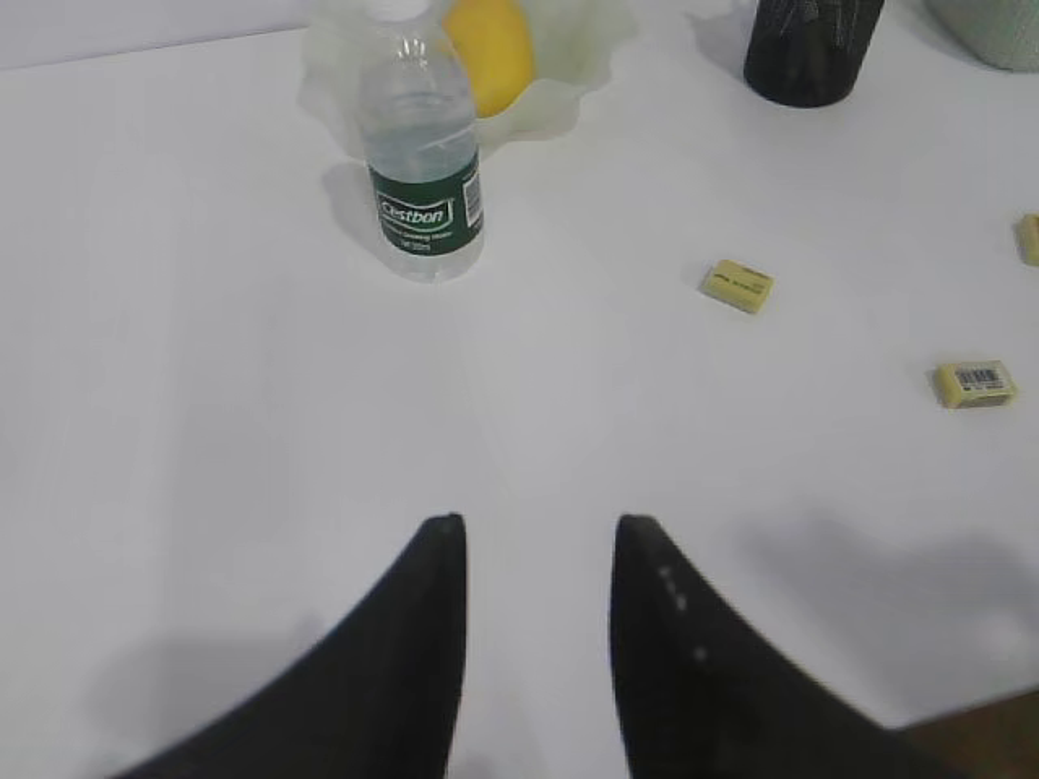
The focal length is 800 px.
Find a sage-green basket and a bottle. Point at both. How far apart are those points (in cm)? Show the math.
Sage-green basket: pixel (997, 31), depth ≈ 55.6 cm
Bottle: pixel (416, 114), depth ≈ 38.0 cm
Offset across the image ≈ 39.5 cm
Depth offset = 55.6 − 38.0 = 17.6 cm
Straight-line distance = √(offset across the image² + depth offset²) = √(39.5² + 17.6²) = 43.2 cm
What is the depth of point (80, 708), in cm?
32.9
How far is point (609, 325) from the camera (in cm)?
44.5
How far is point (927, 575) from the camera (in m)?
0.358
